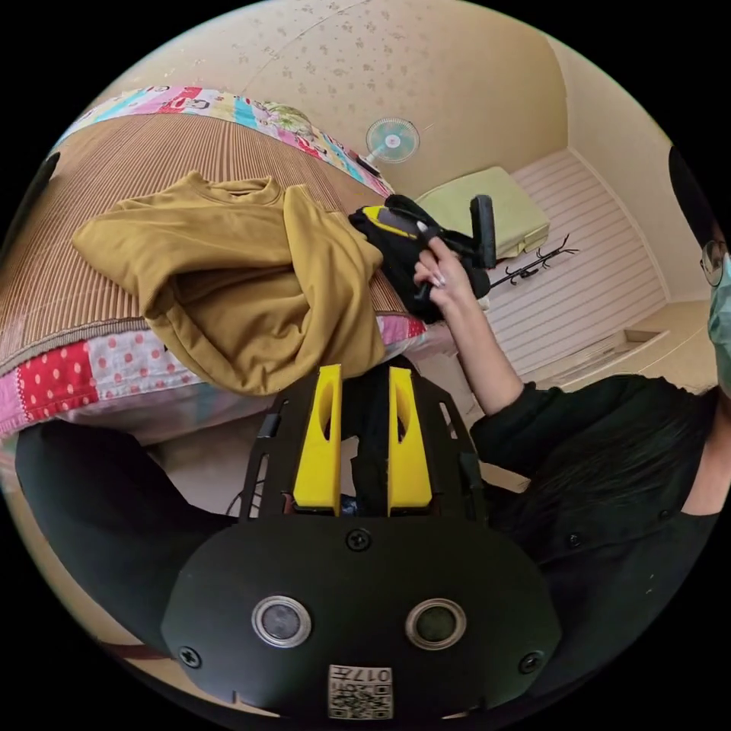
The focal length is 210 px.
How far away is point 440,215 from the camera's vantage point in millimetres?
1980

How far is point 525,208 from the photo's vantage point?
1.55m

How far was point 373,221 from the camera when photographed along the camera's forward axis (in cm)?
56.6

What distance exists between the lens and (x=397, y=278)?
0.59 metres

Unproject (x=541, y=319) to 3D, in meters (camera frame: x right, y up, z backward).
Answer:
(2.162, 0.686, -2.133)

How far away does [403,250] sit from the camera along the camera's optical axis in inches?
22.36

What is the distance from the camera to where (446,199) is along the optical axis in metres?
1.90

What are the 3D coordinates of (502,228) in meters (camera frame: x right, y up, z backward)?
(1.455, 1.581, -1.736)

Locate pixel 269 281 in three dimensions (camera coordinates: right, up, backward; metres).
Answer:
(-0.150, 0.141, -0.289)

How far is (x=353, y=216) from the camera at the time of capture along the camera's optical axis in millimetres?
590

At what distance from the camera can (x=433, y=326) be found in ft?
2.54

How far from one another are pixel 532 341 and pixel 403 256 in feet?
8.59

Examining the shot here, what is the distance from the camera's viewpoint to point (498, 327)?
2.47m
